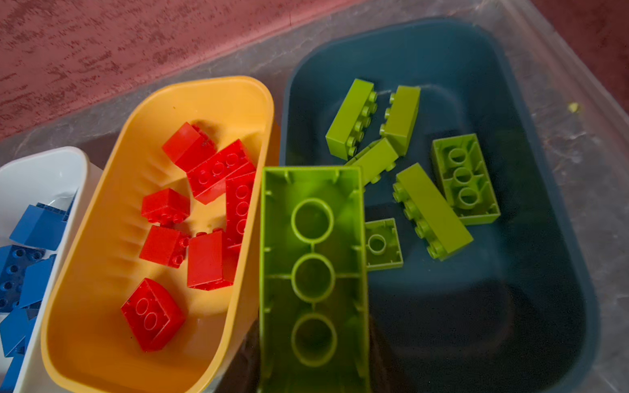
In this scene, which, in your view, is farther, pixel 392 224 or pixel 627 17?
pixel 627 17

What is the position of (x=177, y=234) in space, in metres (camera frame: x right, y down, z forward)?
(-0.133, 0.034, 0.264)

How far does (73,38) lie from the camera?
344mm

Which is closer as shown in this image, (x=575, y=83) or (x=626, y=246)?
(x=626, y=246)

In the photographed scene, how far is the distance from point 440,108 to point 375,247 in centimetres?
14.1

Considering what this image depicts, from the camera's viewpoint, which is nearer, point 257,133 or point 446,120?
point 446,120

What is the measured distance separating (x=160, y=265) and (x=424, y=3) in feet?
1.303

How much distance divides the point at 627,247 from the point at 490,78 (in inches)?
5.50

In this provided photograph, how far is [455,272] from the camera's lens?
0.682ft

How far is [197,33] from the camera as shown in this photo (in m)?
0.371

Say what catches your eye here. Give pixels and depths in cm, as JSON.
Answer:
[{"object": "yellow-orange tub", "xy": [211, 81], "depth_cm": 25.8}]

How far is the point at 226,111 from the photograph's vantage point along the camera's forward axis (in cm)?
28.8

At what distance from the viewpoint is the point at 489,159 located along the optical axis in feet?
0.699

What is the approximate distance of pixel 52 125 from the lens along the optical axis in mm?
416

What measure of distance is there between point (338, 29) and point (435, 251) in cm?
27.3

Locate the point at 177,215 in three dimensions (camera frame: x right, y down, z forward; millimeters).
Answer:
(-139, 18, 275)

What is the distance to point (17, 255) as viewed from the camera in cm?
29.6

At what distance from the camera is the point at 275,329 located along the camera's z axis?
88 millimetres
